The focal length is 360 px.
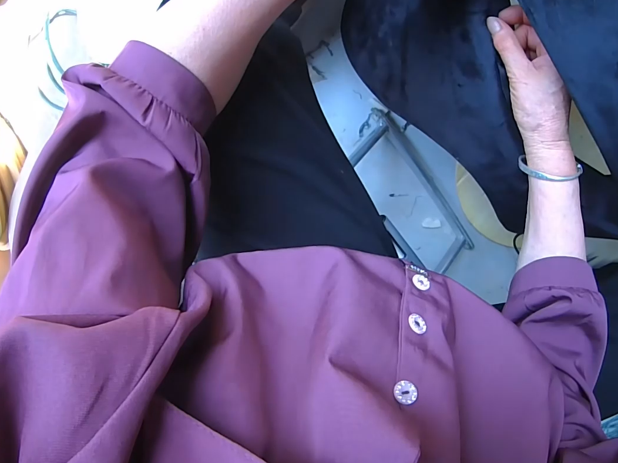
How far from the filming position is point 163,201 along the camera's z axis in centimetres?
21.1

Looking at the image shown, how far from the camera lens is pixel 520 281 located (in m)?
0.301

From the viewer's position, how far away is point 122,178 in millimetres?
185

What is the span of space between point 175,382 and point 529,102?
0.323 m

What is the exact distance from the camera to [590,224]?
0.329 meters

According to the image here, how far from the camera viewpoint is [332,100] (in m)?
0.636

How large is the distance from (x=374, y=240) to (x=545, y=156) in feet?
0.606

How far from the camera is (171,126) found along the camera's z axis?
199 millimetres

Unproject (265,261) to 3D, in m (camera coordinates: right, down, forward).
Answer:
(-0.027, 0.019, 0.226)

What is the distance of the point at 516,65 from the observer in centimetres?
24.8

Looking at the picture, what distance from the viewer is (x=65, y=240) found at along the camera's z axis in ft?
0.465

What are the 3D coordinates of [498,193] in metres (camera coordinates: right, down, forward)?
(0.255, -0.055, 0.439)

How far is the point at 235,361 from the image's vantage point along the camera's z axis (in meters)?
0.153

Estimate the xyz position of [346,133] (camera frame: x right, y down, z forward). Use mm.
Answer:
(72, -188, 669)
